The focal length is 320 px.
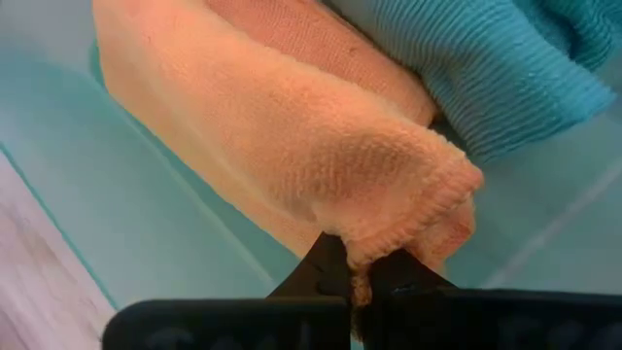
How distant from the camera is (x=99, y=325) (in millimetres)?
173

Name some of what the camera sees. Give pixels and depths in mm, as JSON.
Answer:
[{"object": "orange roll", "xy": [374, 247], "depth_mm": 80}, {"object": "basket floor", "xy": [116, 194], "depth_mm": 177}, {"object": "teal-blue towel", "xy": [505, 67], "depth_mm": 95}]

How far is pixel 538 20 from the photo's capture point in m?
0.115

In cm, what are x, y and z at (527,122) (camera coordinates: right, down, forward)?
(6.7, -1.7, 9.7)

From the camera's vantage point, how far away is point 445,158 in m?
0.081

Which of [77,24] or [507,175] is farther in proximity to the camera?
[77,24]

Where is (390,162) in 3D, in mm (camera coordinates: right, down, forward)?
(21, -4, 84)

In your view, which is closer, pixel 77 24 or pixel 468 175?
pixel 468 175

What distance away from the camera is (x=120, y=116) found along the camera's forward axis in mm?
180

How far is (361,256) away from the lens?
3.11 inches

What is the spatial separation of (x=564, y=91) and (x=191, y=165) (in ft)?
0.465

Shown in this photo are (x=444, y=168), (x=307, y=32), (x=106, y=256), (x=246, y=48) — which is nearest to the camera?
(x=444, y=168)

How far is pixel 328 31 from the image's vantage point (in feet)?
0.442

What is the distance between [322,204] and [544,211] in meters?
0.090

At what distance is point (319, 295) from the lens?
0.059m

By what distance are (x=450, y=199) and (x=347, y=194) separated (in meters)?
0.027

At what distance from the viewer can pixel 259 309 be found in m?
0.035

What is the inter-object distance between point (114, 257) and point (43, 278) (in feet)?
0.182
